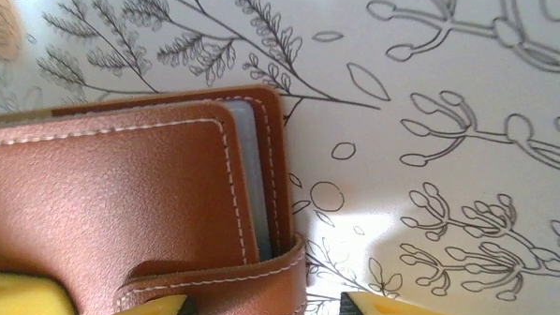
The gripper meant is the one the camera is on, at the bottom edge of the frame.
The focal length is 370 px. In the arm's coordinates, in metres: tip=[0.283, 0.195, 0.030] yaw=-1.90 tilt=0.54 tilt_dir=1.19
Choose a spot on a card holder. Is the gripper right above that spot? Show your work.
Card holder: pixel (115, 200)
Where the gripper would land: (267, 308)
Offset right in the picture: about -0.031 m
Offset up in the picture: about 0.032 m
Picture right, in the arm's axes = (cos(yaw), sin(yaw)) = (cos(-1.90), sin(-1.90)) = (-0.323, -0.946)
Picture up, in the arm's axes = (-sin(yaw), cos(yaw)) = (0.946, -0.323)
Move = offset right * picture right + offset up * picture up = -0.031 * (-0.323, -0.946) + 0.032 * (0.946, -0.323) = (0.040, 0.019) m
Goal = tip + move = (0.283, 0.195) + (0.040, 0.019) = (0.323, 0.214) m
Distance to move = sqrt(0.040^2 + 0.019^2) = 0.044 m
Lined up (within 0.02 m)? 0.044 >= 0.02, so no
